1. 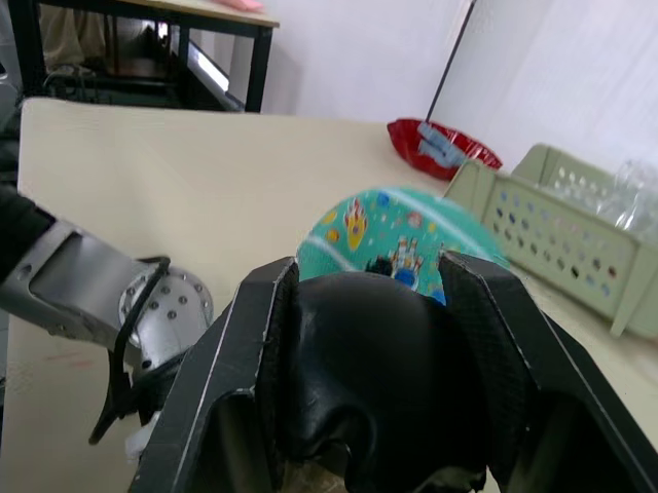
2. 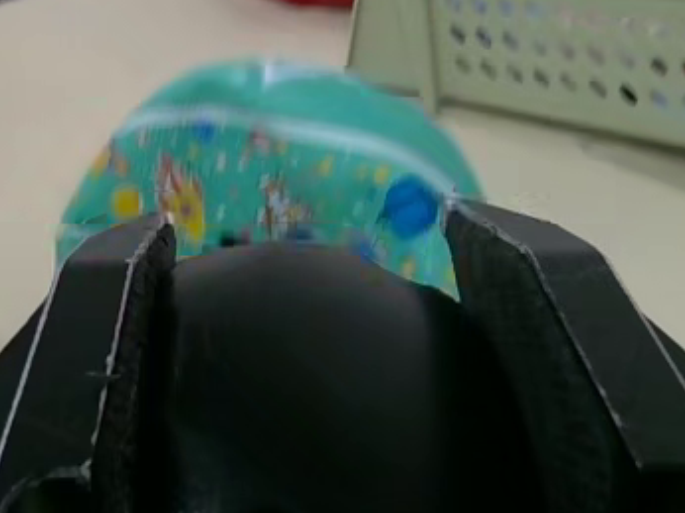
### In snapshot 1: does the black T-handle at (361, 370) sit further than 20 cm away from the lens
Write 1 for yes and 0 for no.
0

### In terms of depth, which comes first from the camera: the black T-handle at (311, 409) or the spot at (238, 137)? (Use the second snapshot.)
That's the black T-handle at (311, 409).

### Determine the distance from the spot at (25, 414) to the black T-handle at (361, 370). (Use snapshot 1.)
approx 29.8 cm

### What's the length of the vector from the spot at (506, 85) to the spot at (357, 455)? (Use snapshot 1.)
About 98.5 cm, straight-line.

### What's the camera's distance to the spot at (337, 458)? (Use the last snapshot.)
Around 6.8 cm.

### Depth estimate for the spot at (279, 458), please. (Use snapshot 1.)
Maybe 6.3 cm.

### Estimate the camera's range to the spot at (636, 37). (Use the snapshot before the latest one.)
68.1 cm or so.

